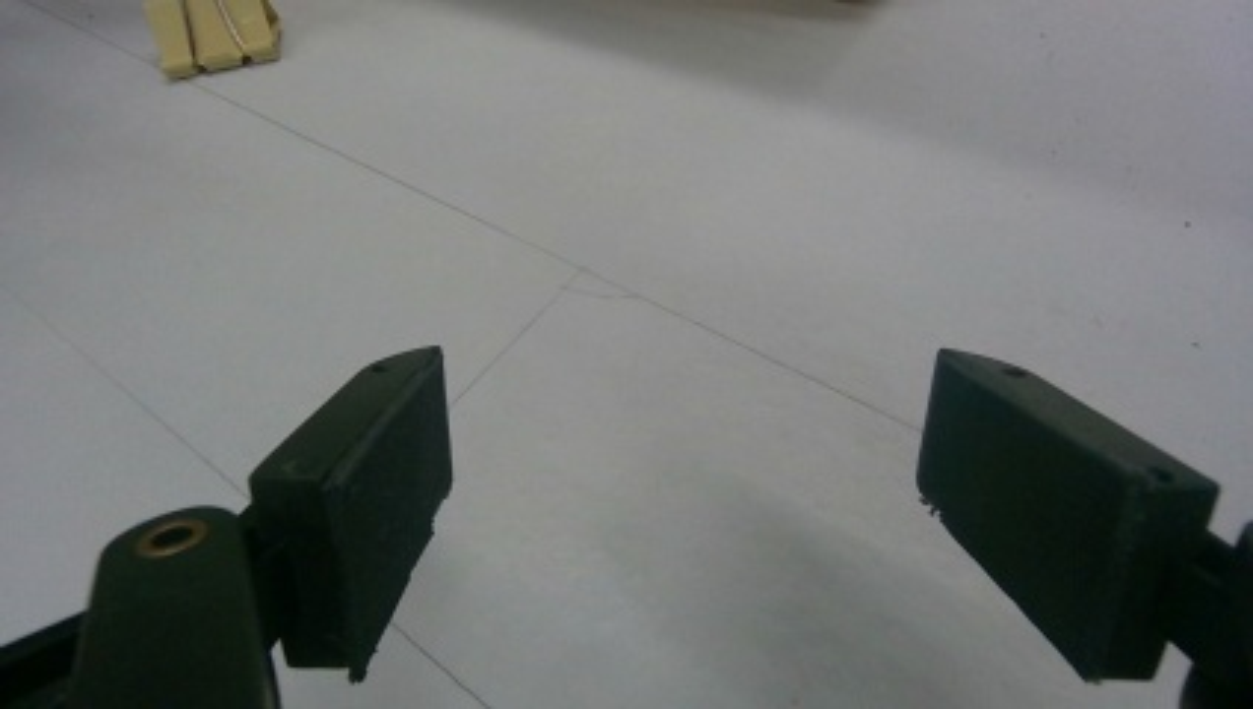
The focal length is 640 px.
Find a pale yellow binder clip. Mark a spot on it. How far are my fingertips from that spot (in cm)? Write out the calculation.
Where the fingertips would meet: at (676, 391), depth ~ 11.2 cm
Pale yellow binder clip: at (214, 36), depth ~ 24.0 cm
Ahead = object depth - fingertip depth = 24.0 - 11.2 = 12.8 cm
Right of the fingertips ~ -16.4 cm
Down from the fingertips ~ -12.6 cm
Straight-line distance = sqrt(ahead**2 + right**2 + down**2) = sqrt(12.8**2 + (-16.4)**2 + (-12.6)**2) = 24.3 cm
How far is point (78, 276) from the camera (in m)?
0.184
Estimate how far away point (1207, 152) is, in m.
0.189
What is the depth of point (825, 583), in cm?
12.3
